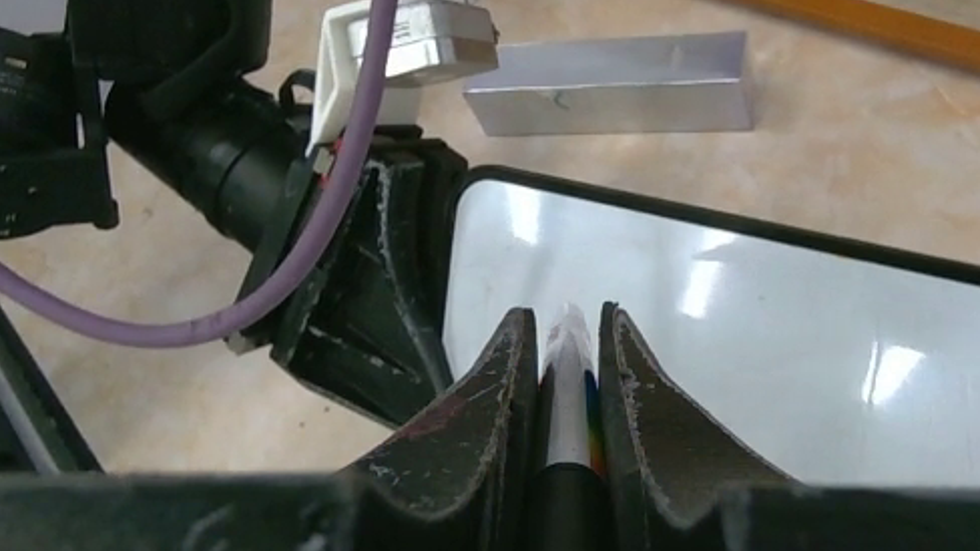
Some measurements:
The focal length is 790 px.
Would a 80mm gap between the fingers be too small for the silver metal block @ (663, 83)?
No.
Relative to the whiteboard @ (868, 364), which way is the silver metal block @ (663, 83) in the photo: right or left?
Left.
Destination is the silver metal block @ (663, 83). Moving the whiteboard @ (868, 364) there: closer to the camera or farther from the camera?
Farther.
